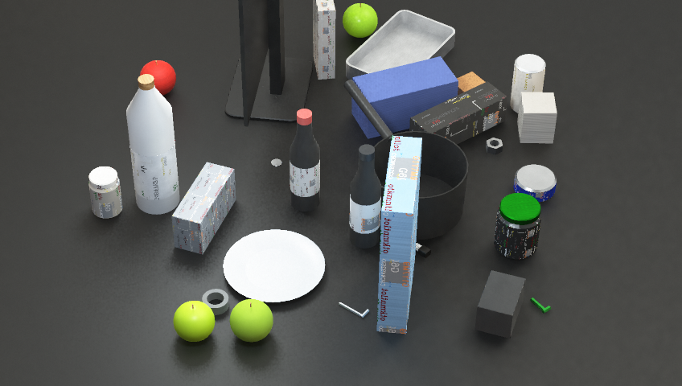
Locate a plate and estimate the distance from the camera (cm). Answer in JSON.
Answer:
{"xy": [273, 265], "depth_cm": 287.3}

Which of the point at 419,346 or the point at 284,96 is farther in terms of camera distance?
the point at 284,96

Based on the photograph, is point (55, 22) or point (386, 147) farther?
point (55, 22)

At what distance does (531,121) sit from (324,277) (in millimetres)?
589

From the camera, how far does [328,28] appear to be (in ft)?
10.54

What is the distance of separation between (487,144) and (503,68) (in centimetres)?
28.7

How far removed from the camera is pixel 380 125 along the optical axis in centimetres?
300.7

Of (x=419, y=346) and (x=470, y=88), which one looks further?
(x=470, y=88)

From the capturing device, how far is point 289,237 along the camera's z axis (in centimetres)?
291.9

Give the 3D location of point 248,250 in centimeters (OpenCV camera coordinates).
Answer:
(-18.0, 11.2, 289.6)

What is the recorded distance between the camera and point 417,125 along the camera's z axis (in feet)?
10.16

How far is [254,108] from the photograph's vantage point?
321.4cm

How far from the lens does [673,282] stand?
2.86 meters

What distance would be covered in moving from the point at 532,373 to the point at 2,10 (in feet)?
5.21

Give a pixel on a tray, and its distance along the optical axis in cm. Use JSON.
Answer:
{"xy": [401, 44], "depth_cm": 340.0}

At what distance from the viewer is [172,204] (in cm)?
298.3

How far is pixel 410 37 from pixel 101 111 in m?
0.73

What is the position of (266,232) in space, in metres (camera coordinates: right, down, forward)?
(-0.147, 0.078, 2.925)

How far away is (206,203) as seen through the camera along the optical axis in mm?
2882
